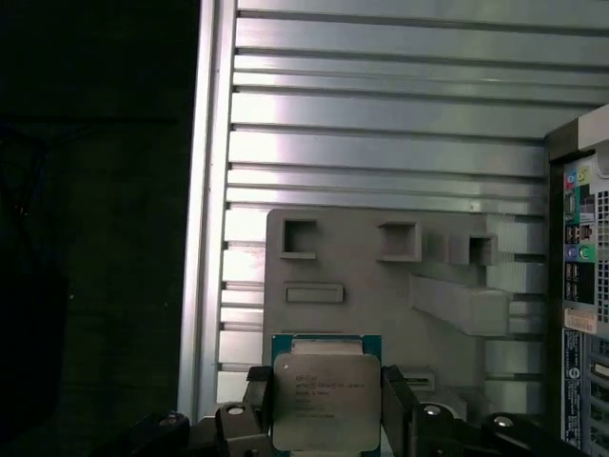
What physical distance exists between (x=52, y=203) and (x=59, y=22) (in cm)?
59.8

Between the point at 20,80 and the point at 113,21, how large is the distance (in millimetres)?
360

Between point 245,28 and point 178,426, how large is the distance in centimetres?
38.9

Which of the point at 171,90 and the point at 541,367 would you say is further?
the point at 171,90

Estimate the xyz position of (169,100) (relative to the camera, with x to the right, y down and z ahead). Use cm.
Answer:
(-43.1, -42.9, 122.1)

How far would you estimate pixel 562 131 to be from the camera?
349 millimetres

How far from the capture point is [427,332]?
0.368 metres

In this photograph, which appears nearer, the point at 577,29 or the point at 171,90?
the point at 577,29

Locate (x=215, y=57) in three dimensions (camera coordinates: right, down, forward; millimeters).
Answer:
(-90, -180, 388)

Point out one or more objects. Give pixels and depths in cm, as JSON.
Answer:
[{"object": "cpu", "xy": [327, 404], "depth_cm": 14.6}]

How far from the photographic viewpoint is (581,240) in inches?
13.33

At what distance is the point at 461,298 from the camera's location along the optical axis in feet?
0.785

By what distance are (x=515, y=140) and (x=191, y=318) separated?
0.375m

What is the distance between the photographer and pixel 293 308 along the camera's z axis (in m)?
0.366

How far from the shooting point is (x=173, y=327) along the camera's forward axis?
1190 millimetres

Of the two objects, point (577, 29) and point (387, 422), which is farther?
point (577, 29)

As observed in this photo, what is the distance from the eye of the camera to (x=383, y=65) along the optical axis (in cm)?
38.7

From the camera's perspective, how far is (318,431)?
14.6 cm
